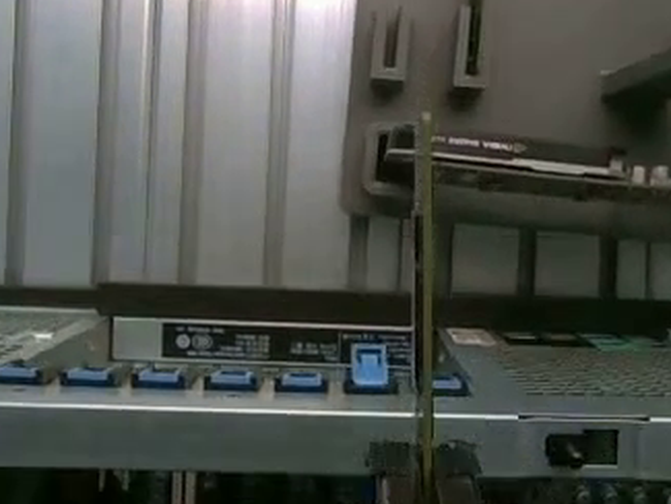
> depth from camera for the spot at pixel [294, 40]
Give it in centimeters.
37.7 centimeters.
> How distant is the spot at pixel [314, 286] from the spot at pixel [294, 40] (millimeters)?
115 millimeters
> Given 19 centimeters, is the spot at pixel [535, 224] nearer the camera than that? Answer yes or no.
No.
